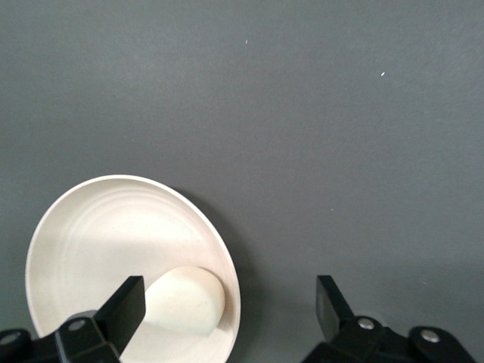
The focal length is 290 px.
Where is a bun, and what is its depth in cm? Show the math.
Pixel: (186, 299)
Edges: (180, 332), (190, 266)
Span in pixels = sqrt((190 - 180)**2 + (332 - 266)**2) = 67 px
Actual span ~ 5.0 cm
Depth = focal length * actual span / span in pixels = 290 * 5.0 / 67 = 21.6 cm
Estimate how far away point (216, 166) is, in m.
0.248
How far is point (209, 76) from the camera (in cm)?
24.4
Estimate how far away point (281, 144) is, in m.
0.237
